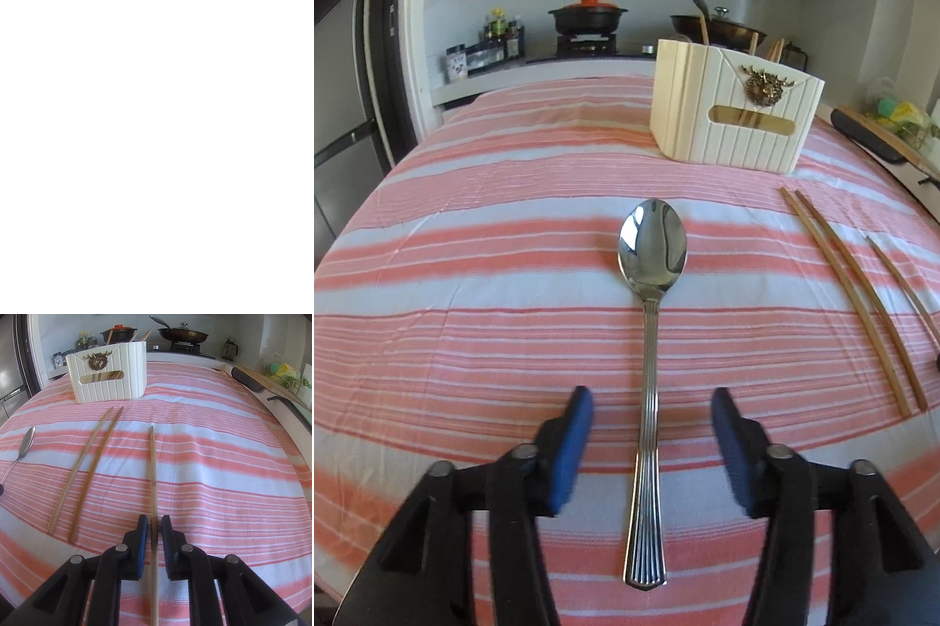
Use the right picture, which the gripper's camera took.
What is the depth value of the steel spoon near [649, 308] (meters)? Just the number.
0.155
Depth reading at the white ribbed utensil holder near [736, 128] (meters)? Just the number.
0.233
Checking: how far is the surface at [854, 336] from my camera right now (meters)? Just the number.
0.149
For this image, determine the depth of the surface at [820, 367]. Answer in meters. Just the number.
0.137
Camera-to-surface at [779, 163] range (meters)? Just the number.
0.263
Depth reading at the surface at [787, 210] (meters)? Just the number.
0.230
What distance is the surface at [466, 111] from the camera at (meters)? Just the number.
0.433
